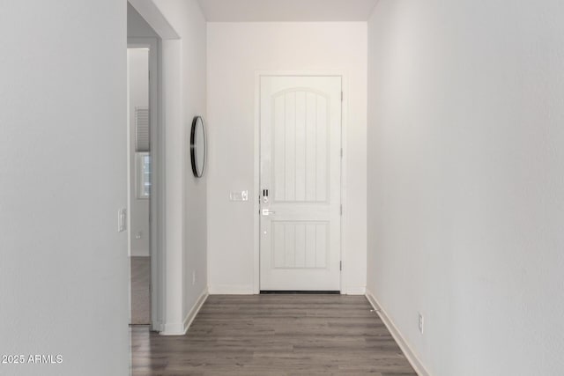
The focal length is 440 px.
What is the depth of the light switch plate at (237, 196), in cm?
463.7
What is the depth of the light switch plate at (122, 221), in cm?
212.1
